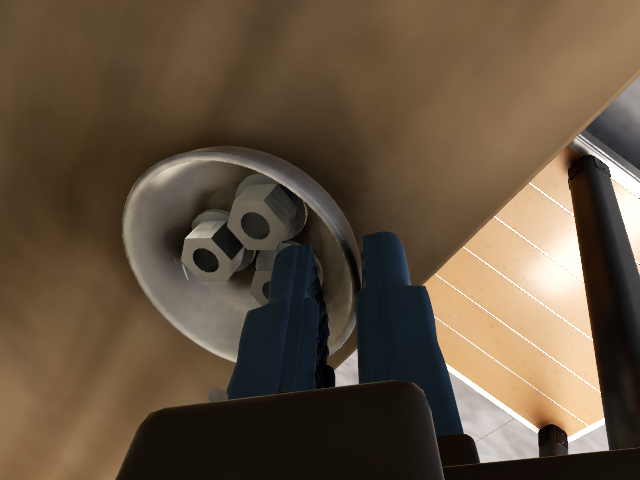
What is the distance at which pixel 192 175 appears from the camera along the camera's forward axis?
179mm

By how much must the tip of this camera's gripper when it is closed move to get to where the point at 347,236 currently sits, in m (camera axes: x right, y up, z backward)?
(0.001, 0.012, 0.002)

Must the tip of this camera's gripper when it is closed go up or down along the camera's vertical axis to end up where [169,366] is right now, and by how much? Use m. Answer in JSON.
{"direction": "down", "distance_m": 0.051}

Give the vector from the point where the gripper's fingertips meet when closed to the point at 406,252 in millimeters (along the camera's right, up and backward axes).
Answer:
(23, 7, -26)

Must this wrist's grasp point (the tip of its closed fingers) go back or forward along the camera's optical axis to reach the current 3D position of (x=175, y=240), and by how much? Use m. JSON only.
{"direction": "forward", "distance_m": 0.039}

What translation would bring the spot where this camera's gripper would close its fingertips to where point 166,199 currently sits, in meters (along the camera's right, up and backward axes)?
(-0.061, 0.026, -0.027)

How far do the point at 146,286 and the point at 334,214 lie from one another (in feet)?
0.263

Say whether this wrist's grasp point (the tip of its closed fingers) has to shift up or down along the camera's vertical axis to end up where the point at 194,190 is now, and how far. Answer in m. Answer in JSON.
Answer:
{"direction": "up", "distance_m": 0.029}

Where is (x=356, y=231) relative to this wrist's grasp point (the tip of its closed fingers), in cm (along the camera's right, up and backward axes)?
(0.6, 1.4, -2.8)

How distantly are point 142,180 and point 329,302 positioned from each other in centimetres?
7.6

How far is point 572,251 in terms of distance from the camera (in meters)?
0.974

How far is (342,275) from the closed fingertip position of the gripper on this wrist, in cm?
2.4

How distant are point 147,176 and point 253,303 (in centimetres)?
6.7

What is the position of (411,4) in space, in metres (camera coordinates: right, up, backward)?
(0.025, 0.063, -0.142)

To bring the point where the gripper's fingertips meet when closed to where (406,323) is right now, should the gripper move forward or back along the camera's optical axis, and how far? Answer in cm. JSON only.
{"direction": "back", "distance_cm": 4.7}

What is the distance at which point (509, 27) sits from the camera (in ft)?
0.452

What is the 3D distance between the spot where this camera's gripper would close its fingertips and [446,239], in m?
0.041

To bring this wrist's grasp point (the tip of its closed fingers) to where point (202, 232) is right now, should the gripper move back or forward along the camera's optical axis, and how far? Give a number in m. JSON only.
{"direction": "forward", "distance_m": 0.027}

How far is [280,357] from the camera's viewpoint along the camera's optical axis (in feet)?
0.359

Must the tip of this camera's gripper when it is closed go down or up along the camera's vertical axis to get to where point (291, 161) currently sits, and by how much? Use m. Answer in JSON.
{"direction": "up", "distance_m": 0.038}
